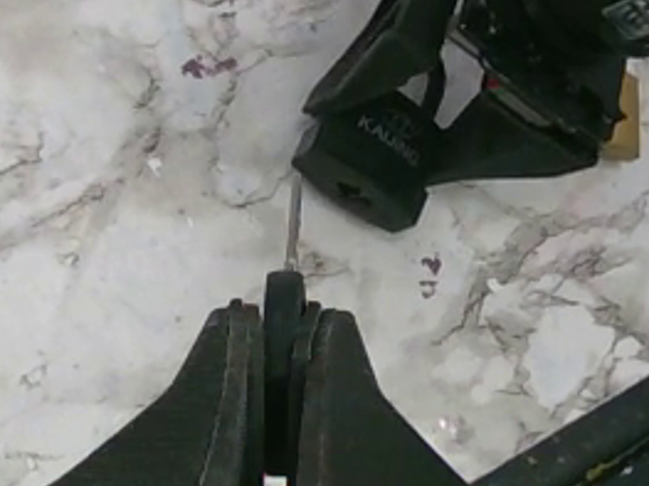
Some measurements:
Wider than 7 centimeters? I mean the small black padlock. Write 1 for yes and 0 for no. 0
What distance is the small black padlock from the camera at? 38.7 centimeters.
